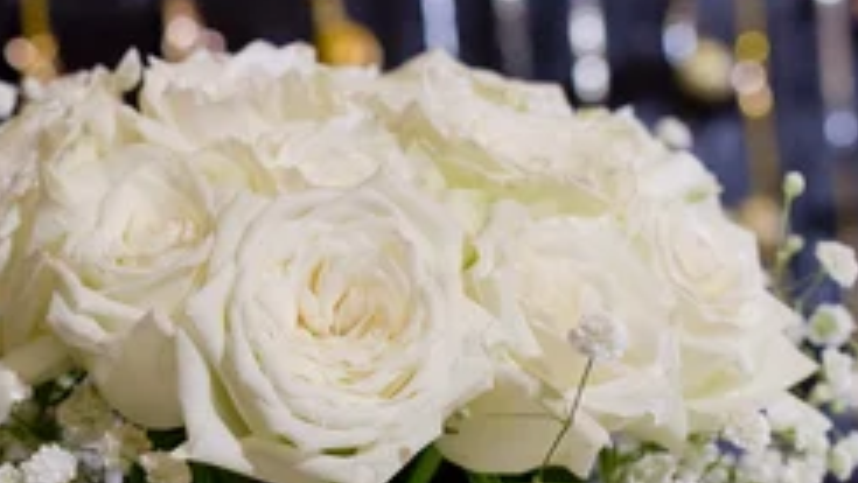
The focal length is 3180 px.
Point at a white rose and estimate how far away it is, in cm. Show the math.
Location: (530, 141)
Edge pixels: (379, 99), (712, 194)
Size in the image = √((712 - 379)² + (194 - 99)²) = 346 px
Actual size ≈ 8.9 cm
Depth = focal length · actual size / size in the image = 3180 · 8.9 / 346 = 81.8 cm
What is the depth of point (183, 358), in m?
0.761
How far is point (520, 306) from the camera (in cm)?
78.0
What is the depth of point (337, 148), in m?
0.805
